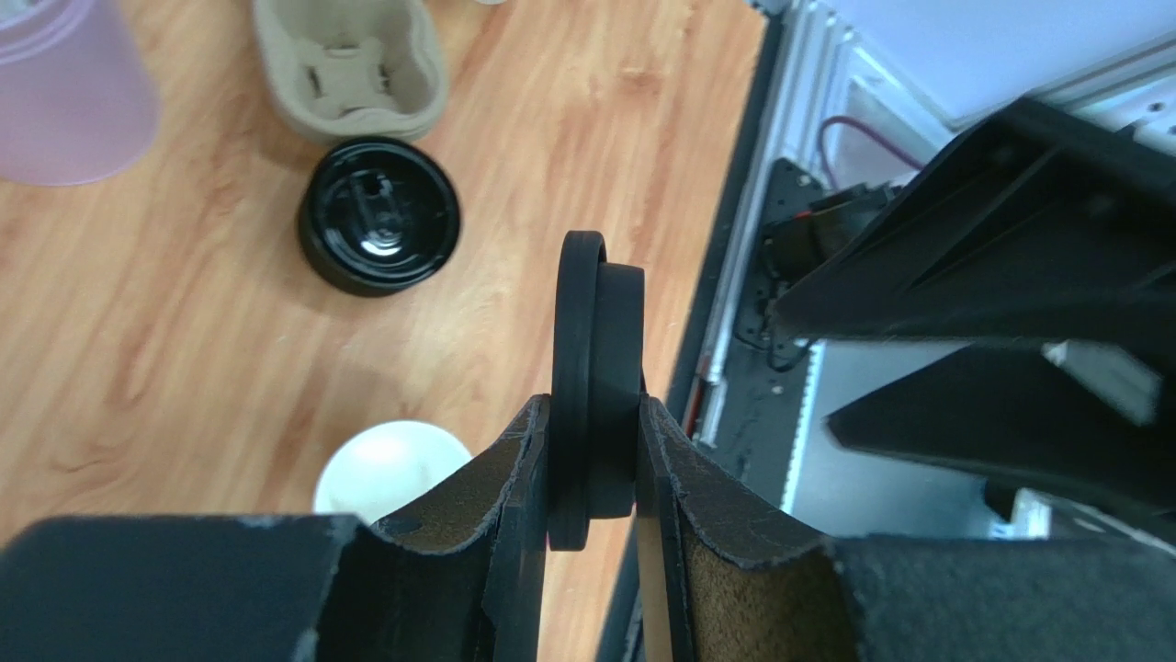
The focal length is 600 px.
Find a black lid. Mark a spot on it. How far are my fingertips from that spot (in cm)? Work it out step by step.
Where the fingertips would meet: pixel (593, 413), depth ≈ 14.9 cm
Black lid: pixel (381, 214), depth ≈ 35.5 cm
Ahead = object depth - fingertip depth = 35.5 - 14.9 = 20.6 cm
Right of the fingertips ≈ -12.7 cm
Down from the fingertips ≈ -9.2 cm
Distance = sqrt(ahead^2 + right^2 + down^2) = sqrt(20.6^2 + (-12.7)^2 + (-9.2)^2) = 25.9 cm
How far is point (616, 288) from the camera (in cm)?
14.1
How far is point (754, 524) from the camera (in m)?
0.073
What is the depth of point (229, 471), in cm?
36.6
